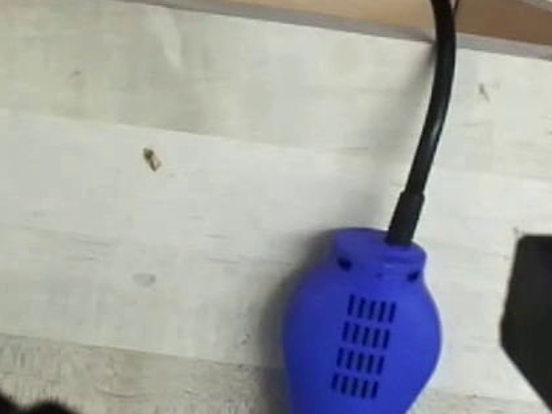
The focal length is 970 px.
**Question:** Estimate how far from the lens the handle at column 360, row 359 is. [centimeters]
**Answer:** about 35.9 cm

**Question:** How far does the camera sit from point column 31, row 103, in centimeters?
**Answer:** about 34.1 cm

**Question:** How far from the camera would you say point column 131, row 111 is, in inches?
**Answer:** about 13.7 in

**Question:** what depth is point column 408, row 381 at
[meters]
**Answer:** about 0.365 m

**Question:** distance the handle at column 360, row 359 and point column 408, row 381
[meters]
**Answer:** about 0.020 m

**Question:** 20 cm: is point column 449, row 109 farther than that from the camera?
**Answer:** yes

